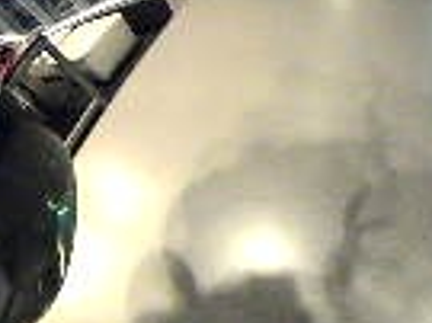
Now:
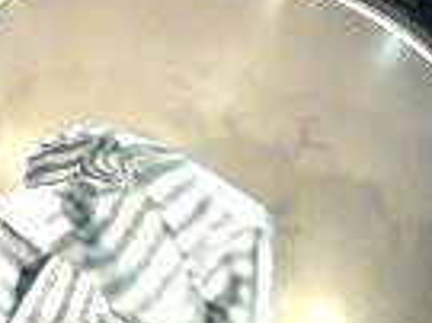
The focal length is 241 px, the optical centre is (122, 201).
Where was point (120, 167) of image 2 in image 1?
moved
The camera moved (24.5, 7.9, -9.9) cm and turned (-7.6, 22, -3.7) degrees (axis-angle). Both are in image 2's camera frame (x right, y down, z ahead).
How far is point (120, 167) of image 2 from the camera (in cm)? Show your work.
Match in image 1: it moved, so can't triangulate
Depth by eye ≈ 9.6 cm
